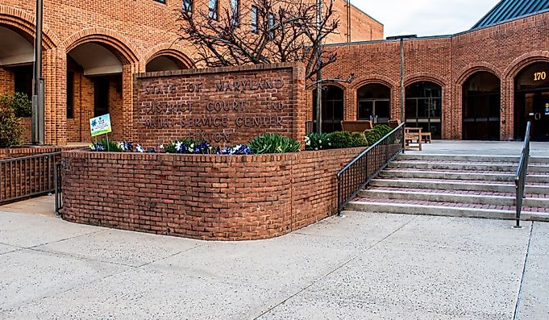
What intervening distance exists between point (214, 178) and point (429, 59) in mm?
22778

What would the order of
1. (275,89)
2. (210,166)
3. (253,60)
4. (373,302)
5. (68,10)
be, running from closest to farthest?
1. (373,302)
2. (210,166)
3. (275,89)
4. (253,60)
5. (68,10)

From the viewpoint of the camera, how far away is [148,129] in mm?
11208

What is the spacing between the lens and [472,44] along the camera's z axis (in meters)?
26.2

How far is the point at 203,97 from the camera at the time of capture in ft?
34.4

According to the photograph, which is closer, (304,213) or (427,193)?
(304,213)

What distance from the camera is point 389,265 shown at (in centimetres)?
642

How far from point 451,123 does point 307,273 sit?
23.2 metres

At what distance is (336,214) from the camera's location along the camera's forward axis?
32.2ft

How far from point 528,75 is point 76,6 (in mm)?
19018

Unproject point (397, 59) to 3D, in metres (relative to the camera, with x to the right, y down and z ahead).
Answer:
(6.49, -5.35, 28.84)

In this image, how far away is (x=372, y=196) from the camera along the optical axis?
1089 cm

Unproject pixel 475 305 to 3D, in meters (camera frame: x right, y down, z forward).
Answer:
(1.81, 1.32, 5.00)

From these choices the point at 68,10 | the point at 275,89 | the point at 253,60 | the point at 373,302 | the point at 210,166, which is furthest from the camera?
the point at 68,10

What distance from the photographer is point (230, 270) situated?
6187mm

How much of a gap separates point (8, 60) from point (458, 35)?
2049 centimetres

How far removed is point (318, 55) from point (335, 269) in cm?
977

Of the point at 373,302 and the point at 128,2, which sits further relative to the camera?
the point at 128,2

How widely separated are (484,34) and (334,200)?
19076 mm

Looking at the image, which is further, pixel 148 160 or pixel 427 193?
pixel 427 193

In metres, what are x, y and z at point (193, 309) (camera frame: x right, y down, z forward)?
(-0.72, 1.34, 4.88)

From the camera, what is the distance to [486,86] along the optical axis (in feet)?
86.4

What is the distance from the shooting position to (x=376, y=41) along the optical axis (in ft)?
96.4
